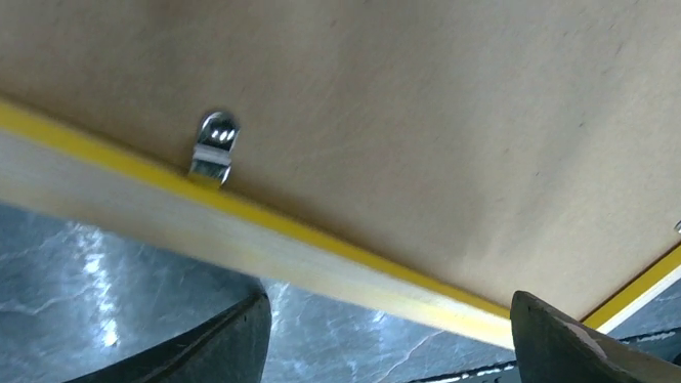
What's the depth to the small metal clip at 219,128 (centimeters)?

10.3 centimetres

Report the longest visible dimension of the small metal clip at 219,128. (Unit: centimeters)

1.9 centimetres

